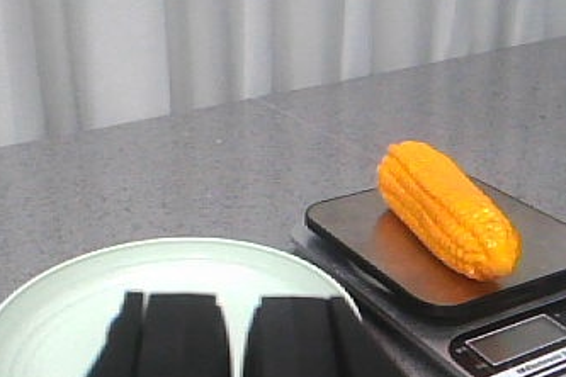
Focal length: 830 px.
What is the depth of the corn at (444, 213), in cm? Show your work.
Actual size ~ 4.4 cm
Endpoints: (419, 239), (475, 185)
Apparent size = sqrt((475 - 419)**2 + (239 - 185)**2) = 78 px
Depth = focal length * actual size / apparent size = 830 * 4.4 / 78 = 46.8 cm
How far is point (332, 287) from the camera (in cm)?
46.5
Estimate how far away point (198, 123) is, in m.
0.82
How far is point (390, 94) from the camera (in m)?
0.89
